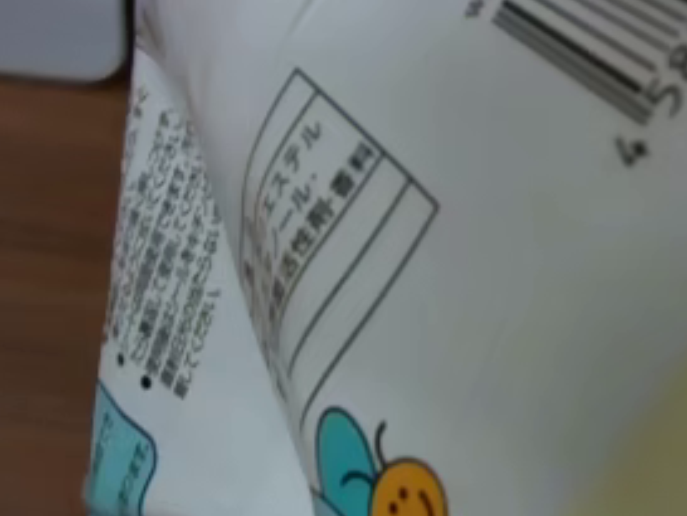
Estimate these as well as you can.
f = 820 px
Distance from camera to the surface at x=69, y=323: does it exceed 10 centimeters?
yes
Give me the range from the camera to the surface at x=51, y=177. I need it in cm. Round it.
33
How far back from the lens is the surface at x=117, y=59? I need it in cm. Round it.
34
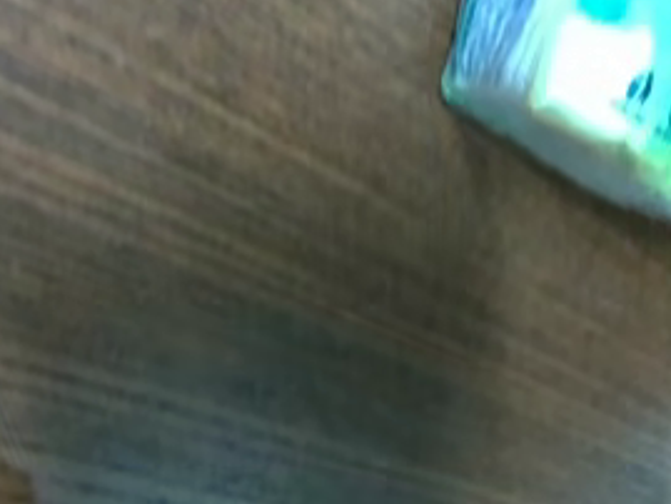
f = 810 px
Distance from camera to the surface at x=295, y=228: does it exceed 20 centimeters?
no
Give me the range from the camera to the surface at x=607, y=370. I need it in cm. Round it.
14
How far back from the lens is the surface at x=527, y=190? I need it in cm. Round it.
12
